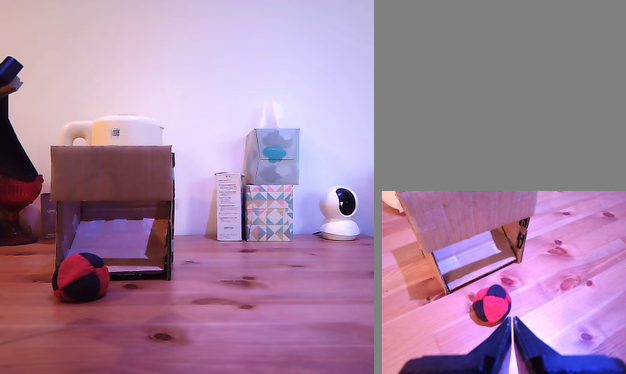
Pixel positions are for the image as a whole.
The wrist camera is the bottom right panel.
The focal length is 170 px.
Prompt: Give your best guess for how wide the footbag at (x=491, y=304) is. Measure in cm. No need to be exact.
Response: About 6 centimeters

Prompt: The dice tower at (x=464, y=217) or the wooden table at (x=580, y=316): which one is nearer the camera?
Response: The dice tower

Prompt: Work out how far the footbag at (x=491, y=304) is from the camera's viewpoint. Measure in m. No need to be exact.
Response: About 0.23 meters

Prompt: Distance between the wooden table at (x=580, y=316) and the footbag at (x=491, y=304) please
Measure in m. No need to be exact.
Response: About 0.15 meters

